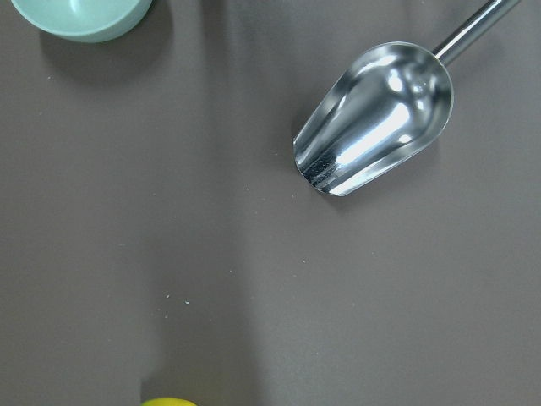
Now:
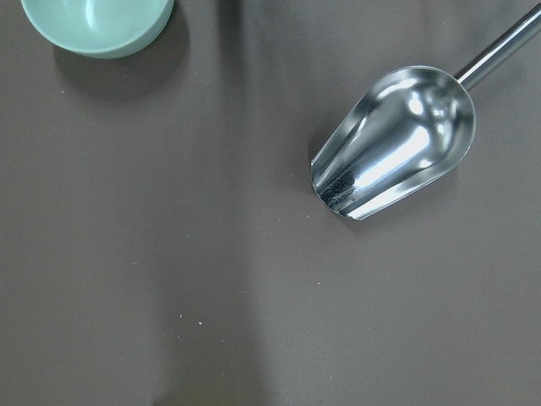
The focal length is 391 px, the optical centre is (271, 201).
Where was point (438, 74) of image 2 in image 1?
[416, 51]
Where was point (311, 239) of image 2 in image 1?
[295, 218]
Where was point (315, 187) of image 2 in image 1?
[298, 165]
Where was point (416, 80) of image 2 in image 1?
[395, 57]
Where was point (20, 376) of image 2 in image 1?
[10, 359]
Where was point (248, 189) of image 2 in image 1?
[233, 170]
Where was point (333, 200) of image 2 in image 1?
[316, 179]
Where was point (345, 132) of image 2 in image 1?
[325, 110]
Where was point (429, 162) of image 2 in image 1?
[409, 138]
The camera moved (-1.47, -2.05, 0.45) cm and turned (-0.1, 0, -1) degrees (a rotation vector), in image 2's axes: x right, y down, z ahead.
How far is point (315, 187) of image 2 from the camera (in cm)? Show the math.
Same point in image 1: (298, 165)
Lens distortion: small
With the camera's turn undone = (298, 165) rotated by (0.1, 0, 1) degrees = (299, 165)
Parallax in y = 165 - 187 = -22 px
Pixels from centre = 165 - 201 = -36 px
Depth = (focal length * move down - pixels from centre * move ahead) / parallax = (391 * (-2.05) - (-36) * 0.45) / (-22) = (-801.55 - (-16.2)) / (-22) = -785.35 / (-22) = 35.7 cm
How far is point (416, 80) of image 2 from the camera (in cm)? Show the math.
Same point in image 1: (395, 57)
Lens distortion: small
With the camera's turn undone = (395, 57) rotated by (0.1, 0, 1) degrees = (398, 58)
Parallax in y = 58 - 80 = -22 px
Pixels from centre = 58 - 201 = -143 px
Depth = (focal length * move down - pixels from centre * move ahead) / parallax = (391 * (-2.05) - (-143) * 0.45) / (-22) = (-801.55 - (-64.35)) / (-22) = -737.2 / (-22) = 33.5 cm
